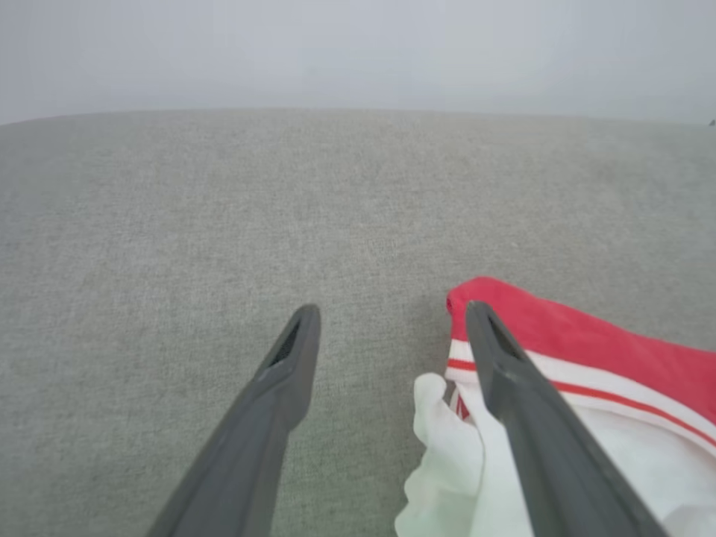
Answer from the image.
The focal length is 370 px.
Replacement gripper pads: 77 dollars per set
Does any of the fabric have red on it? Yes, part of the fabric is red.
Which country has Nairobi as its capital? Kenya
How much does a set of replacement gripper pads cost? 77 dollars
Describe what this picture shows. Two dark gripper fingers reach over a plain grey surface, with a crumpled piece of red and white fabric at the lower right and a pale area across the top.
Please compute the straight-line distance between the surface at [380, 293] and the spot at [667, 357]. 149 mm.
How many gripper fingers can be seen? Two fingers
